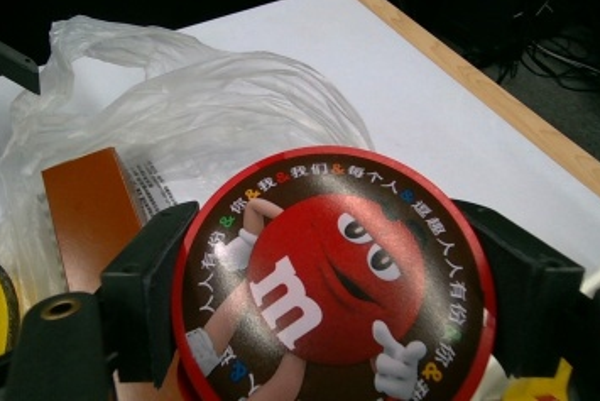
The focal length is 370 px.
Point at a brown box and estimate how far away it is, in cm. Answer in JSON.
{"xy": [97, 219], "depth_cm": 22.9}
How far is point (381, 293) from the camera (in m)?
0.074
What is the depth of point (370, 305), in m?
0.073
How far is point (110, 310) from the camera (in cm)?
6.6
